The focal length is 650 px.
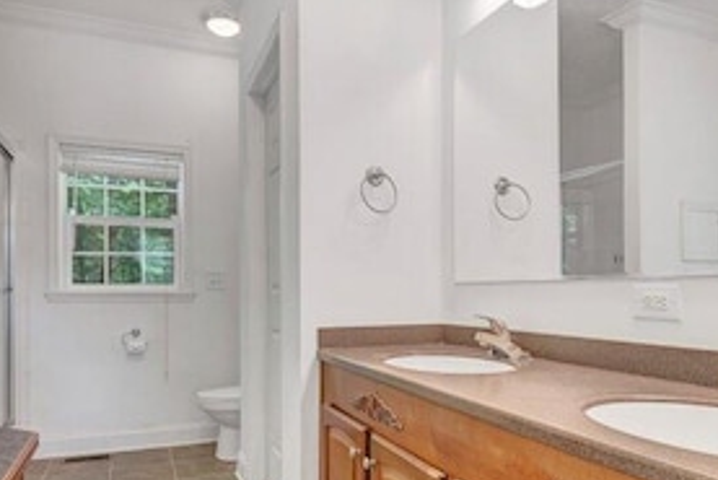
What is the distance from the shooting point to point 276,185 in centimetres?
286

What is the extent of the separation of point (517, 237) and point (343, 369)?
68cm

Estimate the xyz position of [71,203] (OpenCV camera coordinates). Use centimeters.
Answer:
(-162, -18, 375)

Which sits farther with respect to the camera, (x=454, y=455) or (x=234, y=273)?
(x=234, y=273)

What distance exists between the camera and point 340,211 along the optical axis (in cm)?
224

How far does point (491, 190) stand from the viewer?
2.16 meters

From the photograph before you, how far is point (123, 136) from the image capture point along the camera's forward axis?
12.5 ft

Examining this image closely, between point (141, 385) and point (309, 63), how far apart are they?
2297mm

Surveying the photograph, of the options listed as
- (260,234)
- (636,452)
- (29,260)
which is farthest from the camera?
(29,260)

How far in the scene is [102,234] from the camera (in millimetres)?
3808

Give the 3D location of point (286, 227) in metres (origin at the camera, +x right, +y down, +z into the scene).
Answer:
(-0.26, -0.03, 2.40)

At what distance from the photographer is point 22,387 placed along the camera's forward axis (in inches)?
136

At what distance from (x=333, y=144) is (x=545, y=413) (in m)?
1.38

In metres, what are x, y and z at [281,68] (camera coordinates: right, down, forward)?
(-0.28, -0.60, 2.44)

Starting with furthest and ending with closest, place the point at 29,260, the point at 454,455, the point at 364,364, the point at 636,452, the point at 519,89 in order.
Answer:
1. the point at 29,260
2. the point at 519,89
3. the point at 364,364
4. the point at 454,455
5. the point at 636,452

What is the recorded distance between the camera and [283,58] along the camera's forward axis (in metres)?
2.38

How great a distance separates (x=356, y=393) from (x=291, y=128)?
0.98 m

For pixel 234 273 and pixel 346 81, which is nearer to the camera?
pixel 346 81

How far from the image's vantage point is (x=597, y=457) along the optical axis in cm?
90

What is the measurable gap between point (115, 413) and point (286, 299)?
1.84 metres

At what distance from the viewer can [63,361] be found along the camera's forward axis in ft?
11.7

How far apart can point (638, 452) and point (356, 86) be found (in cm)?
171

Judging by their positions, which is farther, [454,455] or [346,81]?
[346,81]
